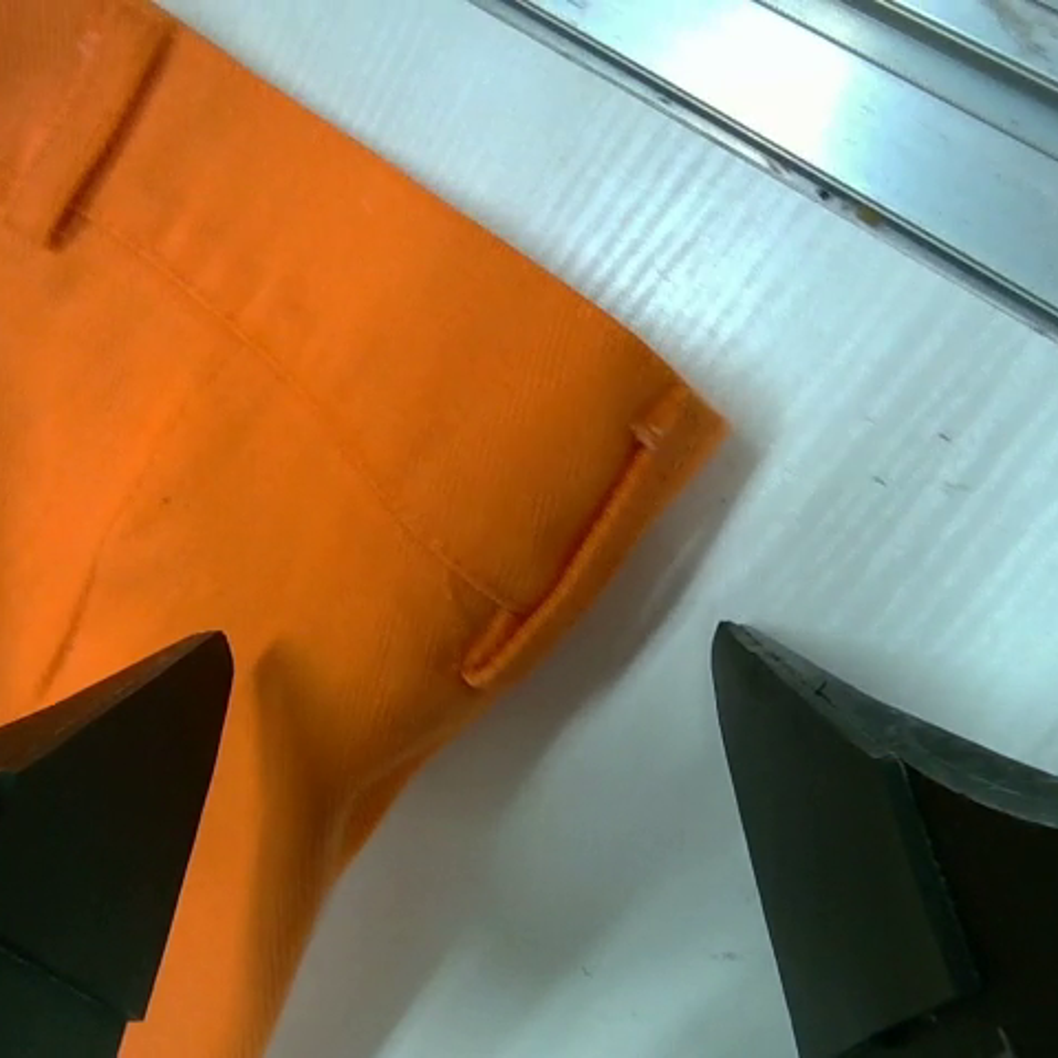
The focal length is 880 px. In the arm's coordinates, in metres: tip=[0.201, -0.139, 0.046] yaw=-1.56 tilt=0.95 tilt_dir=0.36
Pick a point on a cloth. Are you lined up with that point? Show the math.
Cloth: pixel (155, 369)
Where the gripper would land, going straight down: (482, 644)
Error right in the picture ≈ -0.075 m
Error up in the picture ≈ 0.055 m
Picture right, in the arm's axes = (cos(yaw), sin(yaw)) = (cos(-1.56), sin(-1.56)) = (0.011, -1.000)
Picture up, in the arm's axes = (-sin(yaw), cos(yaw)) = (1.000, 0.011)
Move = error right × picture right + error up × picture up = -0.075 × (0.011, -1.000) + 0.055 × (1.000, 0.011) = (0.054, 0.076) m
Target = tip + move = (0.201, -0.139) + (0.054, 0.076) = (0.255, -0.063) m
Distance to move = √(0.054² + 0.076²) = 0.093 m
Lined up (within 0.02 m)? 0.093 ≥ 0.02, so no
